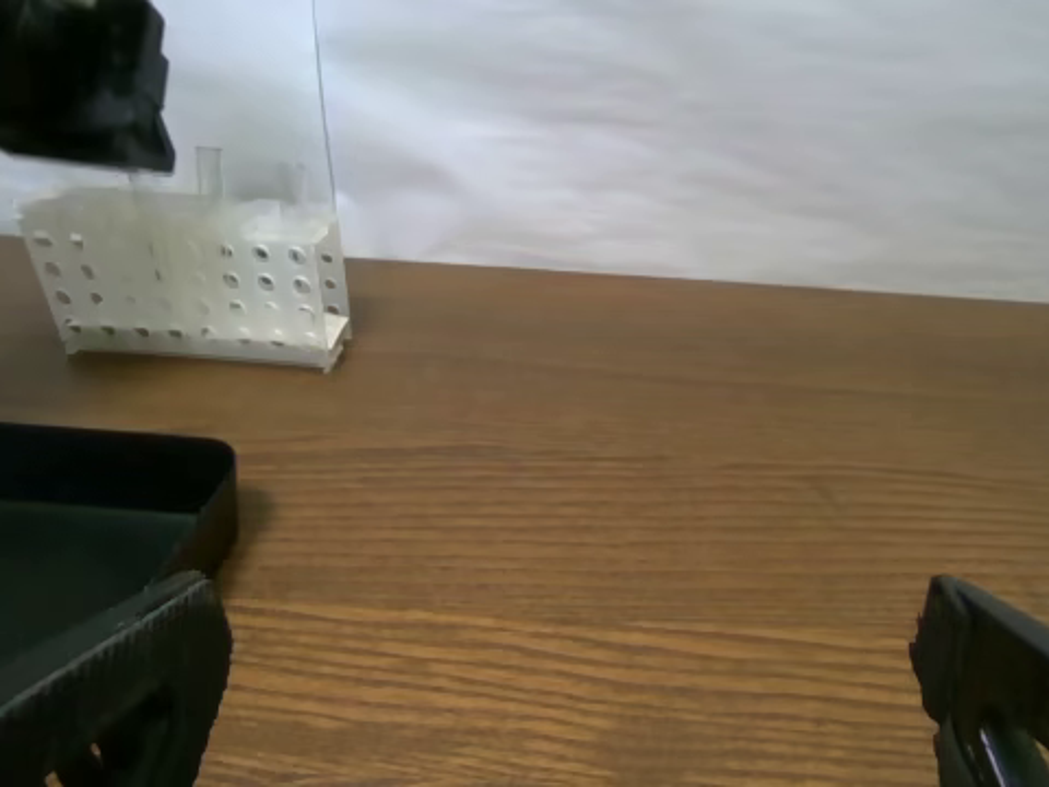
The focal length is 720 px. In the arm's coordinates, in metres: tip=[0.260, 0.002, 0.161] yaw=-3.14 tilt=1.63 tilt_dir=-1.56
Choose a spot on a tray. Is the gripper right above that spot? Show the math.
Tray: at (51, 473)
Spot straight below the gripper: below the image
Offset right in the image ≈ -0.251 m
Offset up in the image ≈ 0.180 m
Image right, in the arm's axes = (cos(yaw), sin(yaw)) = (cos(-3.14), sin(-3.14)) = (-1.000, -0.002)
Image up, in the arm's axes = (-sin(yaw), cos(yaw)) = (0.002, -1.000)
Move = offset right × image right + offset up × image up = -0.251 × (-1.000, -0.002) + 0.180 × (0.002, -1.000) = (0.251, -0.179) m
New position = tip + move = (0.260, 0.002) + (0.251, -0.179) = (0.511, -0.177) m
Length of the move = √(0.251² + (-0.179)²) = 0.308 m
Lined up (within 0.02 m)? 0.308 ≥ 0.02, so no
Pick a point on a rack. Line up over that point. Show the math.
Rack: at (191, 276)
Spot straight below the gripper: below the image
Offset right in the image ≈ -0.251 m
Offset up in the image ≈ 0.325 m
Image right, in the arm's axes = (cos(yaw), sin(yaw)) = (cos(-3.14), sin(-3.14)) = (-1.000, -0.002)
Image up, in the arm's axes = (-sin(yaw), cos(yaw)) = (0.002, -1.000)
Move = offset right × image right + offset up × image up = -0.251 × (-1.000, -0.002) + 0.325 × (0.002, -1.000) = (0.252, -0.324) m
New position = tip + move = (0.260, 0.002) + (0.252, -0.324) = (0.512, -0.322) m
Length of the move = √(0.252² + (-0.324)²) = 0.410 m
Already lined up (within 0.02 m)? 0.410 ≥ 0.02, so no
